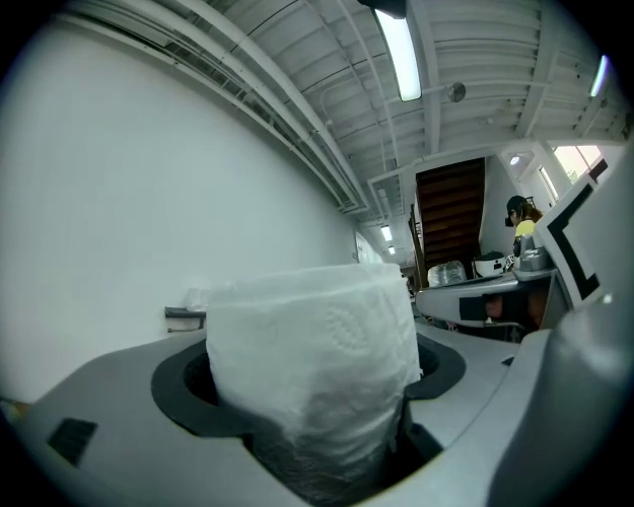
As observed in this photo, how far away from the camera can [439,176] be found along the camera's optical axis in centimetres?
194.7

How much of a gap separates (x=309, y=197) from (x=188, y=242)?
56.68 inches

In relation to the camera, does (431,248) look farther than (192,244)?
Yes

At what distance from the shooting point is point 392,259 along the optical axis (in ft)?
17.418

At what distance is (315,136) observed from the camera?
131.0 centimetres

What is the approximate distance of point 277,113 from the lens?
1065mm

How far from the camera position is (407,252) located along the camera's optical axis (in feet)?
16.258

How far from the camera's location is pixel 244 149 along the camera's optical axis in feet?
3.291

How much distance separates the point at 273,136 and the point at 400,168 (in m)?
1.654

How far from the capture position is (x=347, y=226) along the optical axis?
285.7cm

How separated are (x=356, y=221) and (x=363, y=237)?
519 millimetres

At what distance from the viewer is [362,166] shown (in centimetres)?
208.0

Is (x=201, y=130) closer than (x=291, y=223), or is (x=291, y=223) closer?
(x=201, y=130)

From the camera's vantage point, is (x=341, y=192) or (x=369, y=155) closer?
(x=369, y=155)

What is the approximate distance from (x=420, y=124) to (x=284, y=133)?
1.647m

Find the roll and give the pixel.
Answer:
(311, 366)

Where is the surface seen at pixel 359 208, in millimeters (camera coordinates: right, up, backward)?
(758, 802, -2603)

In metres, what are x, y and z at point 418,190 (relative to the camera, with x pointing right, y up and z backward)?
(1.680, 1.042, -2.155)
